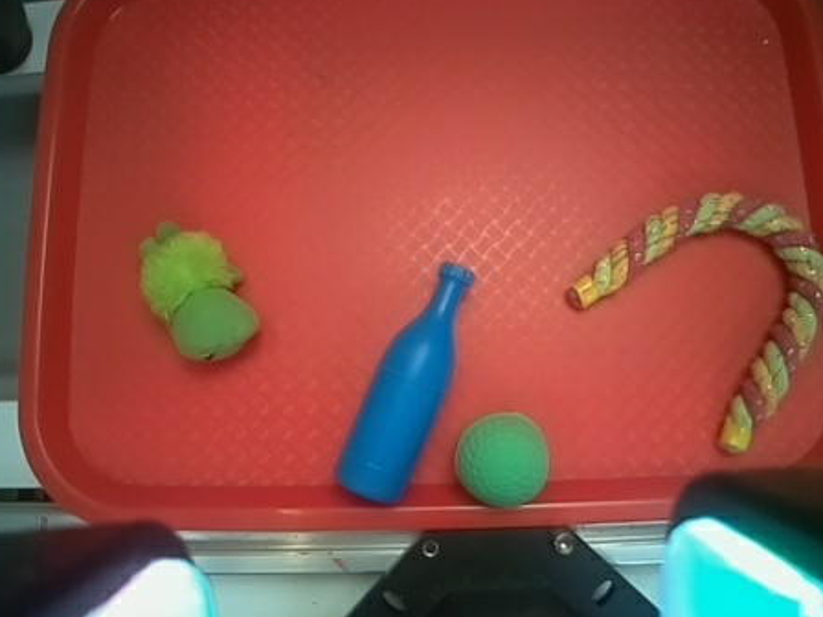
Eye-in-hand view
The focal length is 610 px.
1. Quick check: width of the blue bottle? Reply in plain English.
About 3.3cm.
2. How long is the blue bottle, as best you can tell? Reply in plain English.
Best guess, 11.0cm.
